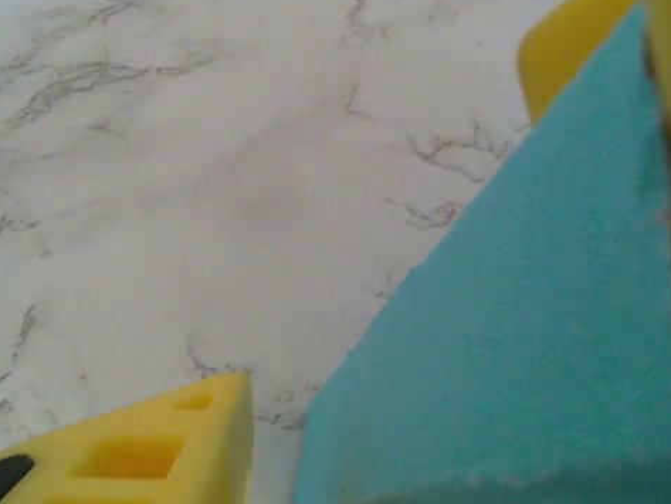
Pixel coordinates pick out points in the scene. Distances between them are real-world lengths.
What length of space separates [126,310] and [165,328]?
0.037ft

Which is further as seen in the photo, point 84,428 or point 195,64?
point 195,64

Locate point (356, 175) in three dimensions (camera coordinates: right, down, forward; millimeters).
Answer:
(7, -25, 181)

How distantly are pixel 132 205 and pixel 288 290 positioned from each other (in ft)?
0.17

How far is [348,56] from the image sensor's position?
0.20 meters

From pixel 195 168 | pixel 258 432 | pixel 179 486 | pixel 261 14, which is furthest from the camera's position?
pixel 261 14

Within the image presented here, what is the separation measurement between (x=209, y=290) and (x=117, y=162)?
5.0 cm

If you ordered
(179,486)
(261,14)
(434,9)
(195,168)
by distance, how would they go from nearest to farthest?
(179,486) → (195,168) → (261,14) → (434,9)

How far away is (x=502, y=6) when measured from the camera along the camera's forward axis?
9.32 inches

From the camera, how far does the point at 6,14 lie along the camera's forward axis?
180 millimetres

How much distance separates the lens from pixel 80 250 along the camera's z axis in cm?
15.0

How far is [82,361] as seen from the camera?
0.14 metres

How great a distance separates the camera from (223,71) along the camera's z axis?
18.9cm

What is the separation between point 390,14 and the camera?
219 mm

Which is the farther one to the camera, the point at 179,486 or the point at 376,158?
the point at 376,158

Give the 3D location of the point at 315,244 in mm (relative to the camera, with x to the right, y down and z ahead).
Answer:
(-6, -2, 167)

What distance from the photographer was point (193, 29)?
0.637ft

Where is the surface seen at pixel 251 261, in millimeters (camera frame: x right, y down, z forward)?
(-24, 3, 160)

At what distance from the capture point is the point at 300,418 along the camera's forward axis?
144mm

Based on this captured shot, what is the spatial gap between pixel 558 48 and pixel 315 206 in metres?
0.12

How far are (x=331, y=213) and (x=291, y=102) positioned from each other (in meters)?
0.04

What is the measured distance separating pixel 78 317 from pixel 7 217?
3.7 centimetres

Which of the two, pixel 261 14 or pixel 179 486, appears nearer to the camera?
pixel 179 486
